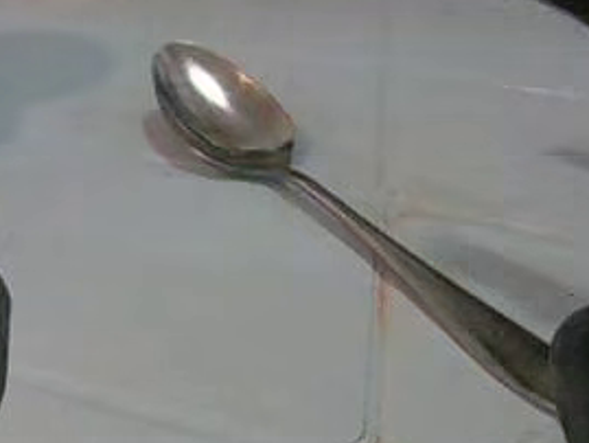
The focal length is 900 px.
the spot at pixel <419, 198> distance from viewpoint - 27.6 centimetres
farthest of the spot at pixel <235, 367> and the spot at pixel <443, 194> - the spot at pixel <443, 194>
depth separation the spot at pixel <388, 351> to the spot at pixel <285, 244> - 3.8 centimetres
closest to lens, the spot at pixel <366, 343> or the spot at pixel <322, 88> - the spot at pixel <366, 343>
